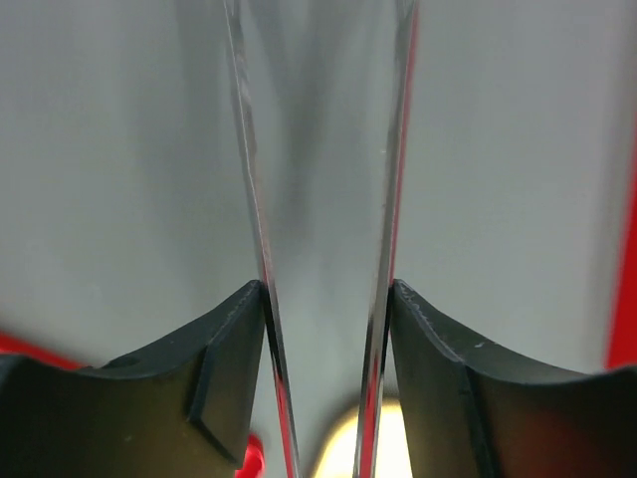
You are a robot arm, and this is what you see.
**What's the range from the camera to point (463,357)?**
I'd say 7.8 cm.

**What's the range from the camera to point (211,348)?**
I'd say 8.4 cm.

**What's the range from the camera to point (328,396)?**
I'd say 21.4 cm.

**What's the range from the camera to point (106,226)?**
I'd say 17.0 cm.

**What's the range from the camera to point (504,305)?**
I'd say 22.3 cm.

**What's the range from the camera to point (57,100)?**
I'd say 15.5 cm.

